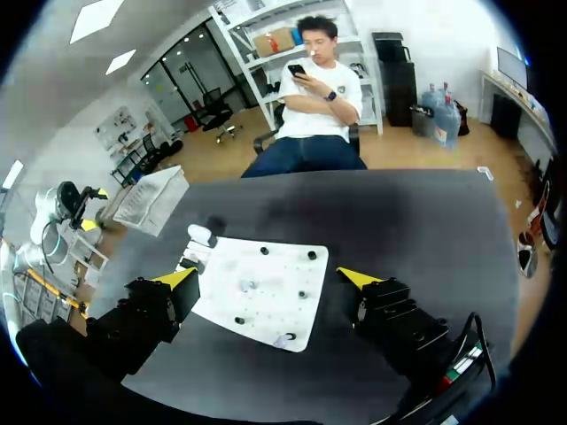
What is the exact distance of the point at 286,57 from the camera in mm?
1527

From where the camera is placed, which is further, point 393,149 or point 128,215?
point 393,149

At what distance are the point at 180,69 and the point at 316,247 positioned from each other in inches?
186.21

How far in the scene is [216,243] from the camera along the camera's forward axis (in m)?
0.36

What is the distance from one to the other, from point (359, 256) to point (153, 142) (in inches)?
201.50

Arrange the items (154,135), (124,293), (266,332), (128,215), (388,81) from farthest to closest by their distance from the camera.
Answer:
(154,135) > (388,81) > (128,215) > (124,293) > (266,332)

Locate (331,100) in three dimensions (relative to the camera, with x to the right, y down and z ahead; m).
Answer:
(0.287, -0.519, 0.783)

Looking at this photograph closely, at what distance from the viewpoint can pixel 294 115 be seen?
38.29 inches

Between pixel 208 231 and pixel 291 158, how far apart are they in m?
0.67

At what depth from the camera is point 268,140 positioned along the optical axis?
2.26 meters

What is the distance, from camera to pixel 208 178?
7.364 ft

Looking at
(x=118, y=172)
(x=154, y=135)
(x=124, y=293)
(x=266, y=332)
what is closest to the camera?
(x=266, y=332)

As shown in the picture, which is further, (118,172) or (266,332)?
(118,172)

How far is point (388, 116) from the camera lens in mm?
1615

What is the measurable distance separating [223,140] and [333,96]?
2.53 m

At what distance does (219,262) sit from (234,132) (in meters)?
3.06

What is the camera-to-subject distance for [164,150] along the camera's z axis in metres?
3.67

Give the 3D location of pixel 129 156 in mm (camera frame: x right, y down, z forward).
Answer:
(-3154, -1105, 3142)

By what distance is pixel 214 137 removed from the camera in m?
3.25

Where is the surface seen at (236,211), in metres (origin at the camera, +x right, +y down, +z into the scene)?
(-0.082, 0.011, 0.412)

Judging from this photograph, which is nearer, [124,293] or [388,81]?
[124,293]

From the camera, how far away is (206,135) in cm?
360.4

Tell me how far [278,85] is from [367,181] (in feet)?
5.86
